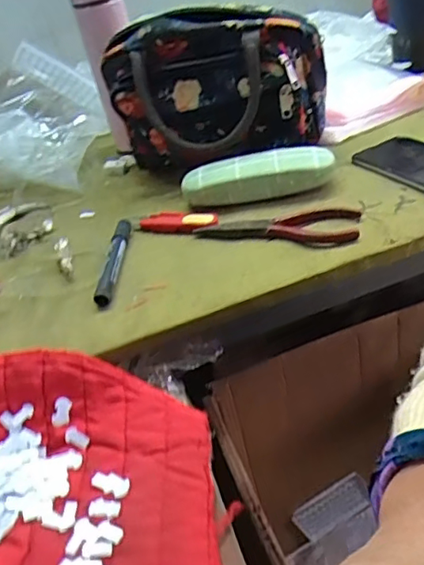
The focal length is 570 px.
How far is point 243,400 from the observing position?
74.1cm

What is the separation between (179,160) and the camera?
0.678m

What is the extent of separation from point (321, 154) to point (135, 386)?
30.9 centimetres

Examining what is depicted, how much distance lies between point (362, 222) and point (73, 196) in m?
0.376

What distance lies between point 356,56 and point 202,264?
55.0 cm

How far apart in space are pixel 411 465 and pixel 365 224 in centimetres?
28.6

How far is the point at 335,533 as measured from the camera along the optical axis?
90.2 cm

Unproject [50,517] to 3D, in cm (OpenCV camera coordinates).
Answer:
(-10.0, 14.6, 36.0)

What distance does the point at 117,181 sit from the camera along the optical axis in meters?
0.727

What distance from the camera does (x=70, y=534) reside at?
350 millimetres

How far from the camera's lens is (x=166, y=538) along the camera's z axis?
0.336 meters

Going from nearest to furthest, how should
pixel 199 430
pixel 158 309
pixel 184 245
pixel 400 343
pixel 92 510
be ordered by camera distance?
pixel 92 510, pixel 199 430, pixel 158 309, pixel 184 245, pixel 400 343

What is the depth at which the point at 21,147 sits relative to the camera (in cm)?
69.0

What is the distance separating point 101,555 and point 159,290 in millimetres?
213

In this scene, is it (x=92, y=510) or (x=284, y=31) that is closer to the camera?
(x=92, y=510)

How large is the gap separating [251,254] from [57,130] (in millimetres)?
498

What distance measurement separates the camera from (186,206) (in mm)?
604

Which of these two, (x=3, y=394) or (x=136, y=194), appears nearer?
(x=3, y=394)

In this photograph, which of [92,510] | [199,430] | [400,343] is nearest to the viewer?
[92,510]

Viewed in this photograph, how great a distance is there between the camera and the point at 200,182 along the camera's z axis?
58.4 cm

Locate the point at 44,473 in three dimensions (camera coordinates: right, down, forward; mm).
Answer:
(-111, 127, 385)

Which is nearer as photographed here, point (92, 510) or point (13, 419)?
point (92, 510)

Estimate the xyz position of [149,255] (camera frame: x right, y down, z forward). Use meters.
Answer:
(-0.058, -0.025, 0.537)
